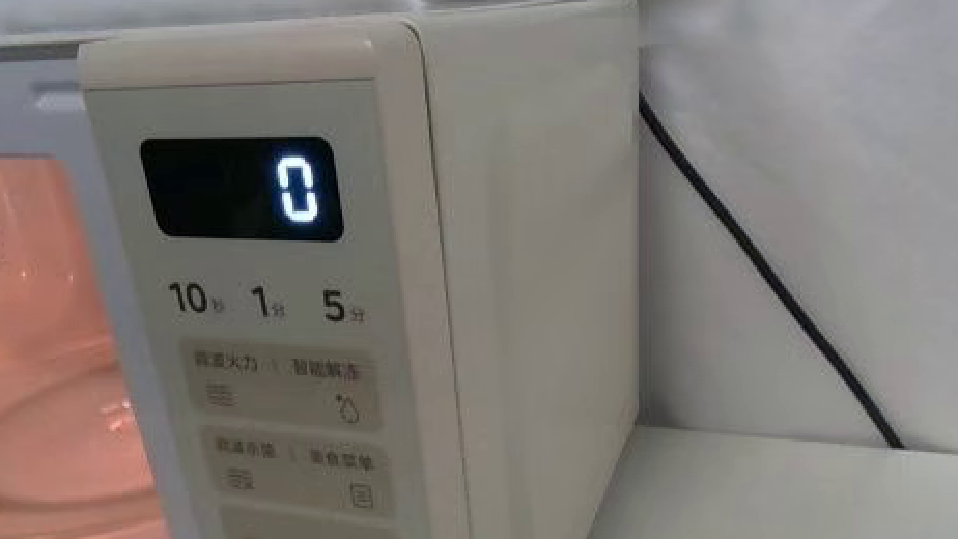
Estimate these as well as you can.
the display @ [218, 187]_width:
0.9 inches
